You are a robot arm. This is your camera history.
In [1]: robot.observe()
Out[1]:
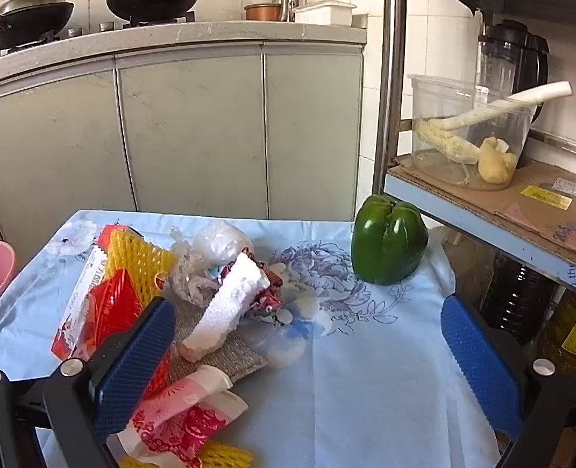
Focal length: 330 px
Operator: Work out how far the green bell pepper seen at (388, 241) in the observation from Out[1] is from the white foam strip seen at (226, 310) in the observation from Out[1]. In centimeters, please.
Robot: 16.0 centimeters
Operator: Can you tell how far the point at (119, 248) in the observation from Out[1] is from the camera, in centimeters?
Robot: 25.0 centimeters
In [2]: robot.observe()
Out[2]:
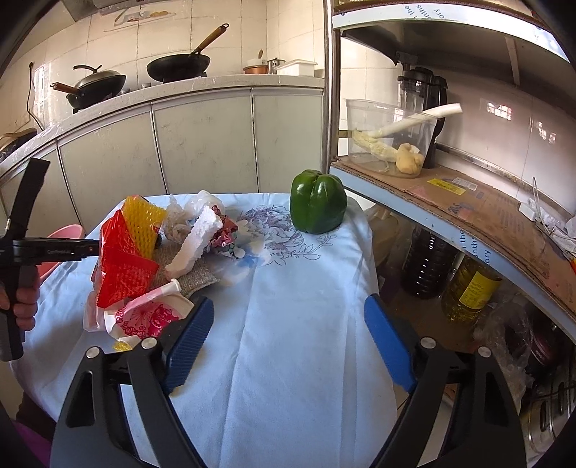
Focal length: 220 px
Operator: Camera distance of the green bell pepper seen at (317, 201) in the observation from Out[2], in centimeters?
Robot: 28.1 centimeters
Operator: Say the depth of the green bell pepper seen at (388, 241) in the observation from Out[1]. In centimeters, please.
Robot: 30.3 centimeters
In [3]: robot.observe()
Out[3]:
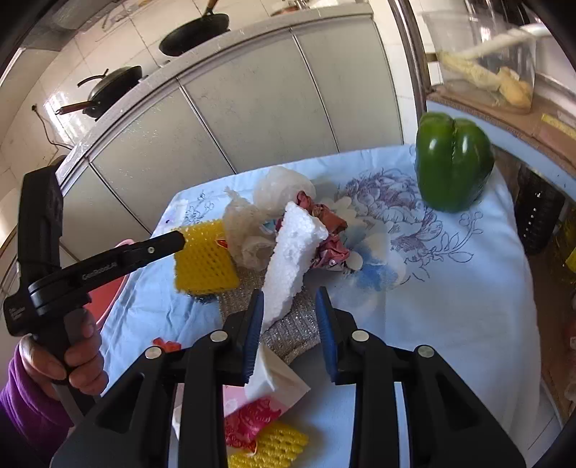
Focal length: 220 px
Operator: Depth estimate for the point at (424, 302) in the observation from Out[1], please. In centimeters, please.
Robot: 30.2 centimeters
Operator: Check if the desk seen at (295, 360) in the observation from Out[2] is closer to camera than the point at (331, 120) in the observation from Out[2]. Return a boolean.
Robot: true
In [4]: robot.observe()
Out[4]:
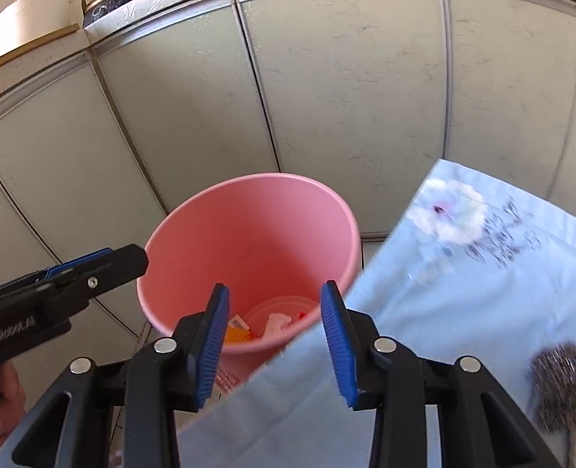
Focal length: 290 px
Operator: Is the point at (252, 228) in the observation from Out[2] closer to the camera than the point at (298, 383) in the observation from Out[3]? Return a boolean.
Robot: false
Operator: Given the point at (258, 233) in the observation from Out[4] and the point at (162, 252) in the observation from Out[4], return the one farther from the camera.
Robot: the point at (258, 233) in the observation from Out[4]
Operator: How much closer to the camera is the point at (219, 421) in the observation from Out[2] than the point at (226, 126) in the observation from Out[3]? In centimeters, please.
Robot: 50.4 centimeters
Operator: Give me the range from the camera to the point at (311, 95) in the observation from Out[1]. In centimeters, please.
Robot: 93.5 centimeters
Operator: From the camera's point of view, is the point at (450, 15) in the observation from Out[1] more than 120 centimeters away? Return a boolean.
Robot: false
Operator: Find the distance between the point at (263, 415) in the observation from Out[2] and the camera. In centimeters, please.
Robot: 12.4 centimeters
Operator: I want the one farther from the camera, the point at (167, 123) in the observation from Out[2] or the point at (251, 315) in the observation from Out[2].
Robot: the point at (167, 123) in the observation from Out[2]
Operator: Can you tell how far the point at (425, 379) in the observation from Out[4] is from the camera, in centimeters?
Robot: 6.8 centimeters
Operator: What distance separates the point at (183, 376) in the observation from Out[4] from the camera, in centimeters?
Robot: 6.7 centimeters
